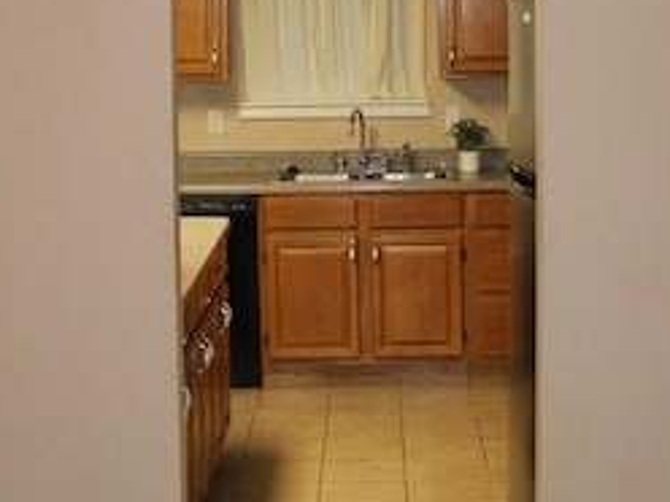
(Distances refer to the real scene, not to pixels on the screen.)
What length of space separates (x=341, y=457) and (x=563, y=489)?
215cm

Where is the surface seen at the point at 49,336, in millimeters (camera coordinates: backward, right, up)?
(-3716, -677, -201)

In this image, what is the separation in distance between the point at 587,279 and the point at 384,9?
3908 millimetres

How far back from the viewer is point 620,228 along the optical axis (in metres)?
3.65

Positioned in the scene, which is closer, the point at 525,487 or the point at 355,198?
the point at 525,487

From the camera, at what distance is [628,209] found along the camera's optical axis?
364 centimetres

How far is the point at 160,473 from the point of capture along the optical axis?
148 inches

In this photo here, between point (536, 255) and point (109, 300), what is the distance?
1.04 meters

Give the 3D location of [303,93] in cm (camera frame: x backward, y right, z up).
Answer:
(-746, -15, 76)

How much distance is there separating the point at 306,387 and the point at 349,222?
0.75 meters

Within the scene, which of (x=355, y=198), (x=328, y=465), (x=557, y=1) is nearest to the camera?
(x=557, y=1)

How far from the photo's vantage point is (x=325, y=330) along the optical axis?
22.7 ft

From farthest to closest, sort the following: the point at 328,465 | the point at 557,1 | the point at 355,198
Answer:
the point at 355,198, the point at 328,465, the point at 557,1

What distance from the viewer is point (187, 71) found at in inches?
282

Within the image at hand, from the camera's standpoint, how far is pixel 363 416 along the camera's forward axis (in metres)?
6.41

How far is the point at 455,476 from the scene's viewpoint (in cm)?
555

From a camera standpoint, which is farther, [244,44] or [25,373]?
[244,44]

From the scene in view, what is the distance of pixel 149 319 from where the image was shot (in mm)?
3696

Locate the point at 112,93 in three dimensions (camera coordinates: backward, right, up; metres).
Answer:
(-3.62, -0.52, 0.37)

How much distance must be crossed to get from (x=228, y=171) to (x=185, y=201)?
0.64 m

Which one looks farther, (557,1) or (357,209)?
(357,209)

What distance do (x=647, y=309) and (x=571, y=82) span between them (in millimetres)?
562

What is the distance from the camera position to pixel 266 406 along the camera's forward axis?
661cm
